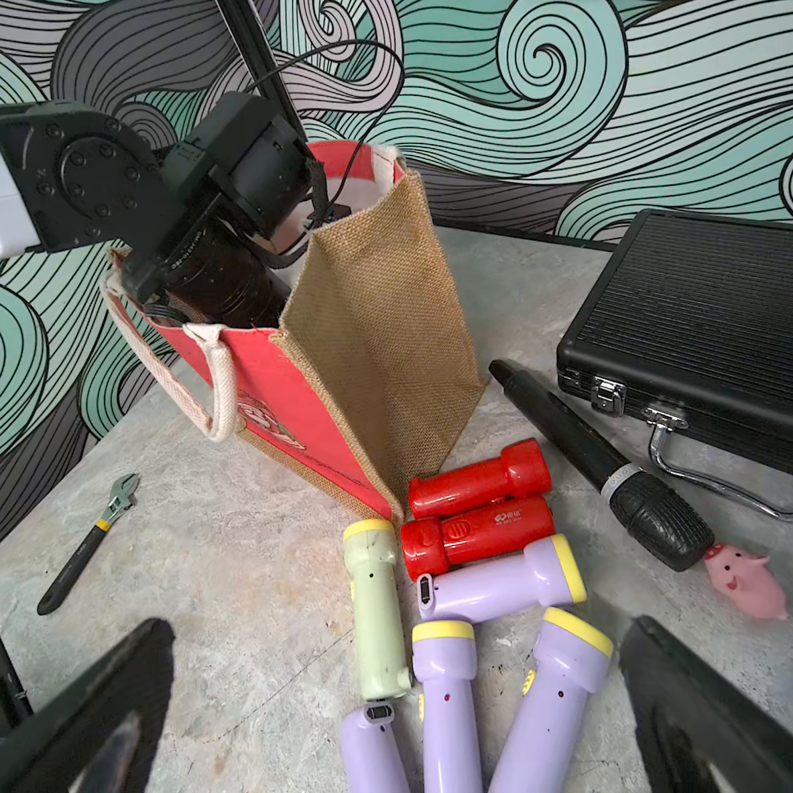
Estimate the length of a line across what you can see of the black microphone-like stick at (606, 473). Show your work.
Actual span ≈ 22.8 cm
Edges: (490, 372), (703, 557)
Apparent span = √((703 − 490)² + (557 − 372)²) = 282 px
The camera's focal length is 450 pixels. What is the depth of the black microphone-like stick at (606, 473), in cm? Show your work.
Depth = focal length × actual span / apparent span = 450 × 22.8 / 282 = 36.4 cm
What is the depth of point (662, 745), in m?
0.084
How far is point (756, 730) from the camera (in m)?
0.065
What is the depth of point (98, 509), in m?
0.552
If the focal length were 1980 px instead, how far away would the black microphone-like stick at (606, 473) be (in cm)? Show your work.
Depth = focal length × actual span / apparent span = 1980 × 22.8 / 282 = 160.1 cm
